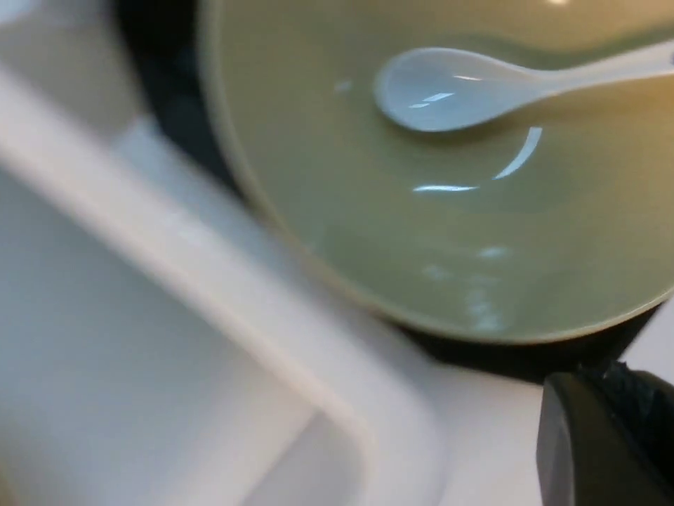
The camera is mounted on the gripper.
Judge whether the spot at (408, 257) lies more than 0.2 m away from the camera. (yes/no) Answer: yes
Judge whether the spot at (456, 75) lies more than 0.2 m away from the camera. (yes/no) Answer: yes
Judge whether the spot at (400, 178) lies more than 0.13 m away from the camera. (yes/no) Answer: yes
Judge whether the spot at (398, 41) lies more than 0.44 m away from the camera. (yes/no) Answer: no
Judge whether the spot at (640, 131) lies more than 0.17 m away from the camera. (yes/no) Answer: yes
Judge whether the spot at (549, 273) lies more than 0.1 m away from the camera. (yes/no) Answer: yes
What distance separates the spot at (507, 258) from the camera? Answer: 0.283 m
